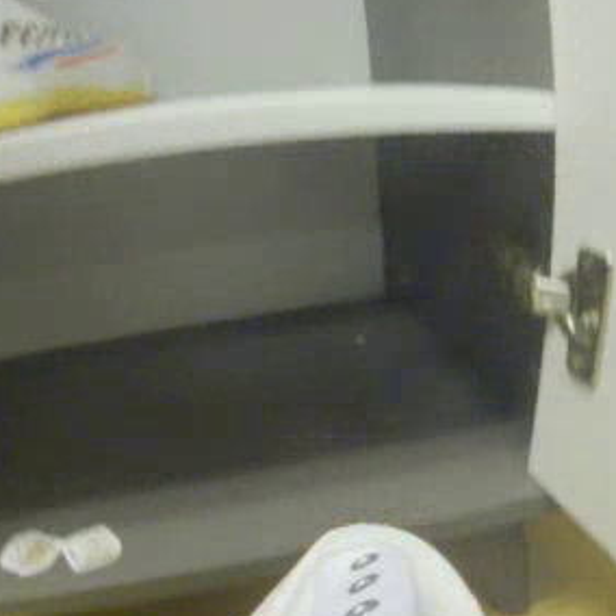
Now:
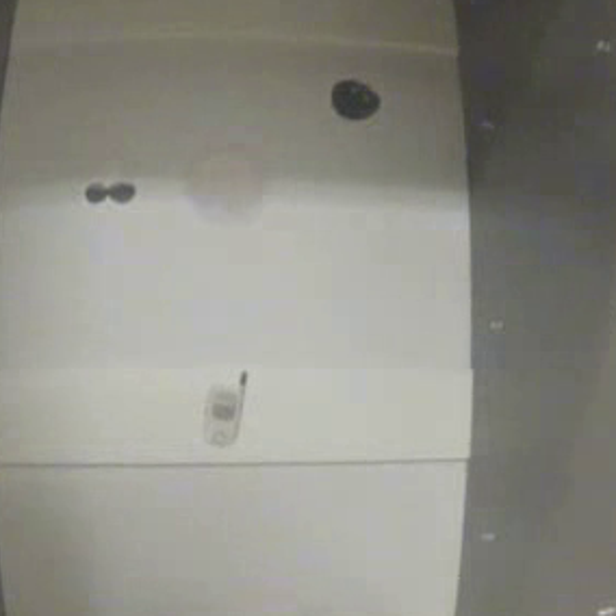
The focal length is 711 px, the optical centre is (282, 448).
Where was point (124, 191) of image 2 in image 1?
out of view
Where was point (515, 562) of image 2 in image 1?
out of view
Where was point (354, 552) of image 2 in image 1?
[251, 12]
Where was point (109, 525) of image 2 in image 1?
out of view
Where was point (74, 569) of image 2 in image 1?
out of view
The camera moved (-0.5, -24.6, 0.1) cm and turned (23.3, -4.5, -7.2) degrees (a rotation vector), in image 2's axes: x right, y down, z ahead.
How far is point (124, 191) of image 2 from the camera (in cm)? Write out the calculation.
Same point in image 1: out of view, so can't triangulate
Depth by eye: about 46.7 cm
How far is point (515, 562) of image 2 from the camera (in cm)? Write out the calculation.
Same point in image 1: out of view, so can't triangulate
Depth by eye: about 42.8 cm
